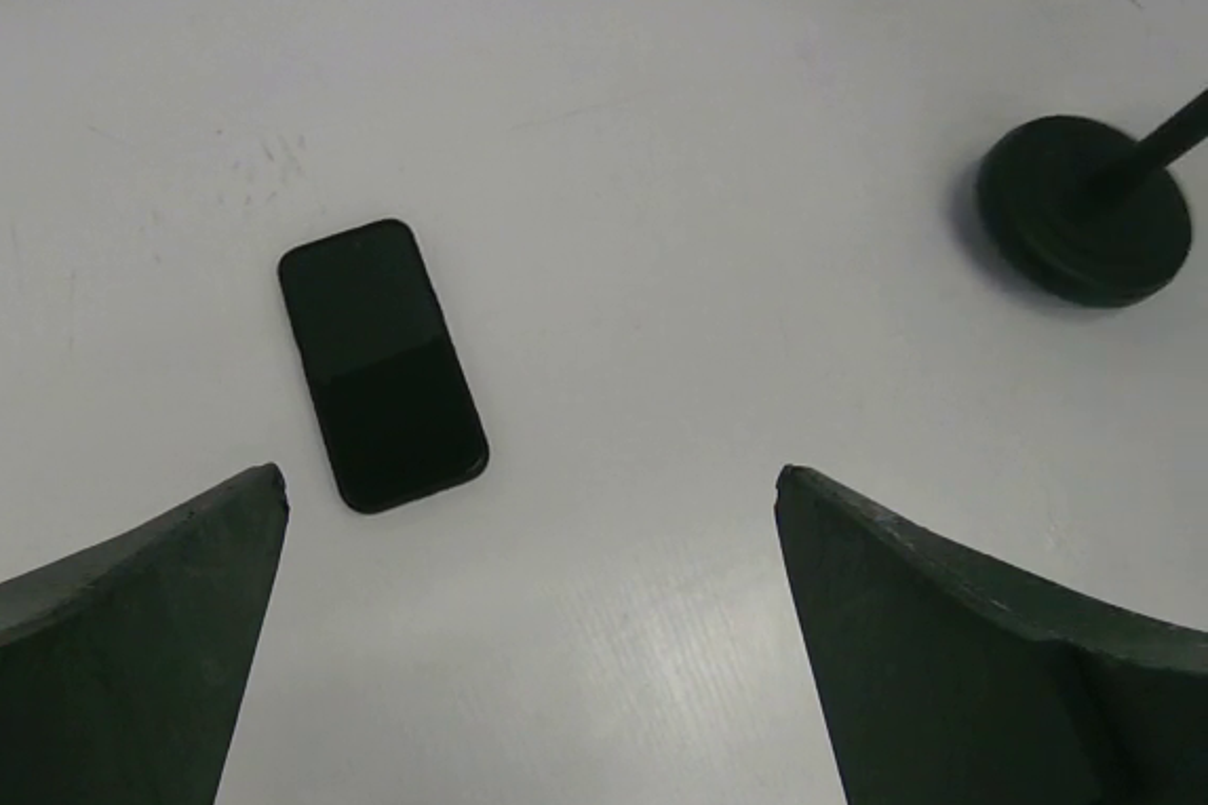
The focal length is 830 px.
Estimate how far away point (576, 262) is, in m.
0.448
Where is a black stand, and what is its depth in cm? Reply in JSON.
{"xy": [1084, 209], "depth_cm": 42.6}
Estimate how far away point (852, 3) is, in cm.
51.3
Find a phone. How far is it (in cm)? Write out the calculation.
Position in the image: (395, 407)
Edges: (310, 389), (452, 342)
Size in the image = sqrt((452 - 310)**2 + (389 - 342)**2) = 150 px
Real size ~ 7.5 cm
Depth = focal length * real size / size in the image = 830 * 7.5 / 150 = 41.5 cm
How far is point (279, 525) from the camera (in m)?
0.148
